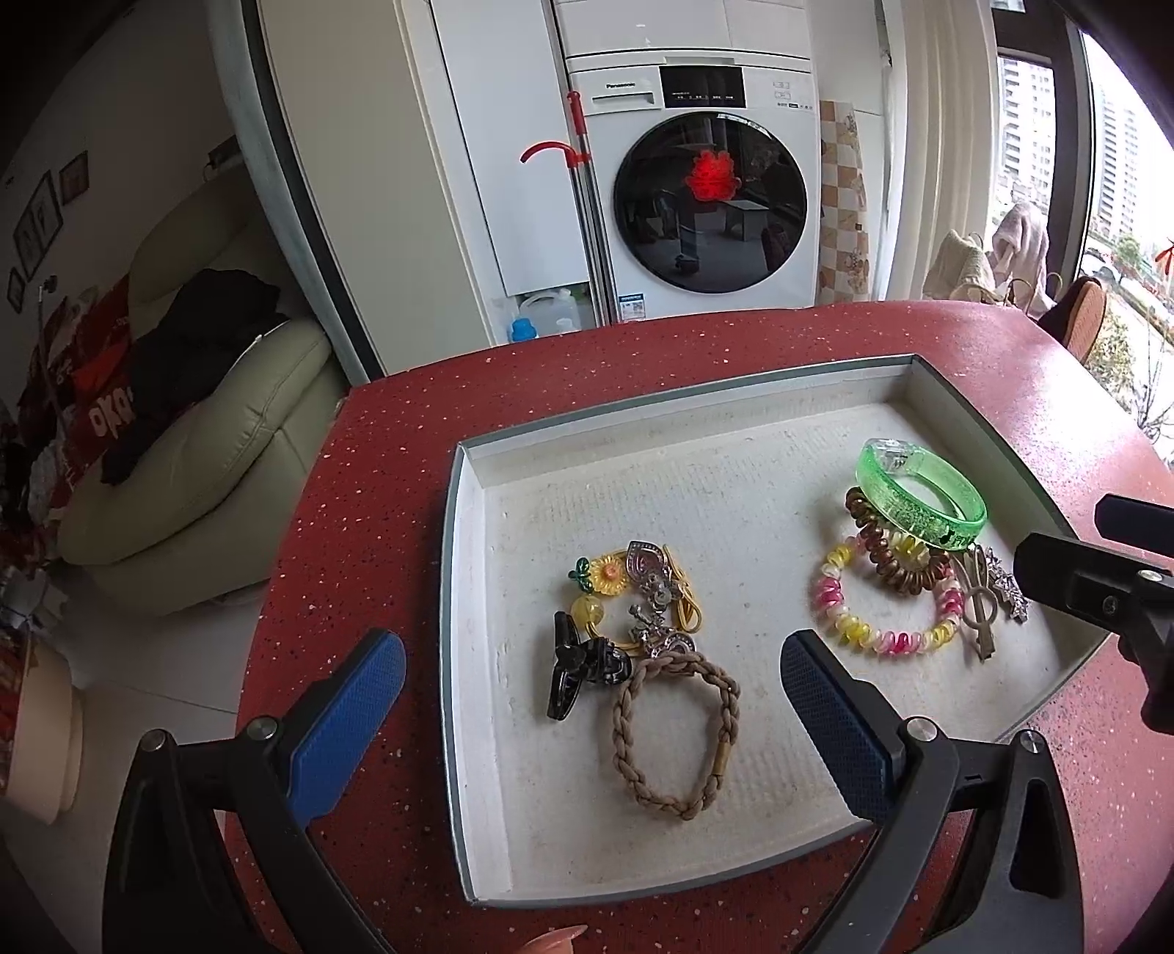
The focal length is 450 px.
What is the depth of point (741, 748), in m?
0.142
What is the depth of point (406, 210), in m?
0.643
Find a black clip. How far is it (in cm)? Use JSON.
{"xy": [593, 660], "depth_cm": 16.1}
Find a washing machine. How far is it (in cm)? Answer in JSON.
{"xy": [703, 144], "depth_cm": 78.2}
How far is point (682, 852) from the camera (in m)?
0.121
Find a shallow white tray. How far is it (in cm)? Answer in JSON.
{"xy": [735, 475], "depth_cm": 22.8}
